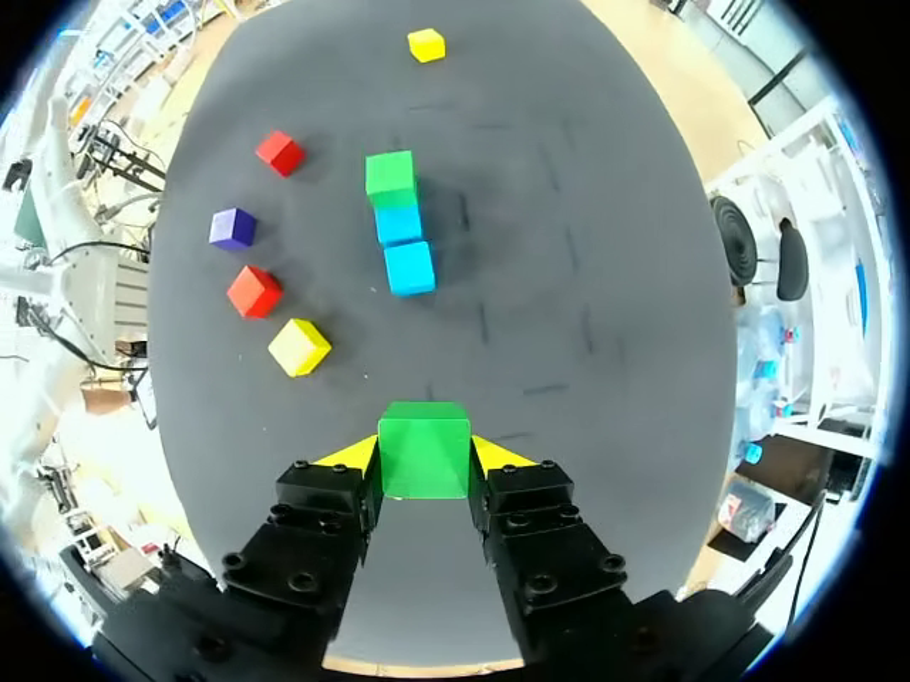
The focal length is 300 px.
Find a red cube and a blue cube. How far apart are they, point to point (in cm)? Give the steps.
Red cube: pixel (279, 149), depth ≈ 20.4 cm
Blue cube: pixel (408, 263), depth ≈ 19.4 cm
Offset across the image ≈ 16.7 cm
Depth offset = 20.4 − 19.4 = 1.0 cm
Straight-line distance = √(offset across the image² + depth offset²) = √(16.7² + 1.0²) = 16.7 cm
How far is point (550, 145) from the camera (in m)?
0.222
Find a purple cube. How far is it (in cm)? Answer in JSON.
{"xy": [232, 233], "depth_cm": 20.3}
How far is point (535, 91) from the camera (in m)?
0.224
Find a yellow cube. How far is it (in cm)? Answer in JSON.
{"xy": [299, 347], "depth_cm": 19.5}
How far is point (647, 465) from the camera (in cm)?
21.1
